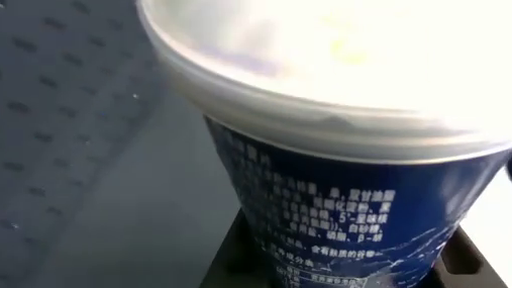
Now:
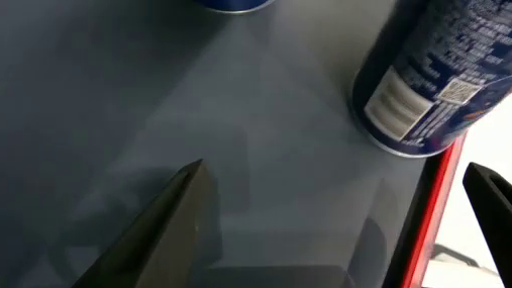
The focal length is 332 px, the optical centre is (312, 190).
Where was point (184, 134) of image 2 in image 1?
out of view
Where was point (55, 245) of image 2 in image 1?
out of view
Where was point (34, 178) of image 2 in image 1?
out of view
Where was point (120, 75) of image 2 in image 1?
out of view
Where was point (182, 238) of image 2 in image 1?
on the gripper
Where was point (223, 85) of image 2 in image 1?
out of view
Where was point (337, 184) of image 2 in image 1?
out of view
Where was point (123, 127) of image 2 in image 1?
out of view
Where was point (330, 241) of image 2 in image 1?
out of view
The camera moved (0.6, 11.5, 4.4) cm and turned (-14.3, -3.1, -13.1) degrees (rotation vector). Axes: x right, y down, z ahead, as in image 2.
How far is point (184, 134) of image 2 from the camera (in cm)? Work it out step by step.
In image 1: out of view, so can't triangulate
Estimated depth ~ 15.6 cm
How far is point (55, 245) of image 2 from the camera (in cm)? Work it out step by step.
In image 1: out of view, so can't triangulate
Estimated depth ~ 13.2 cm
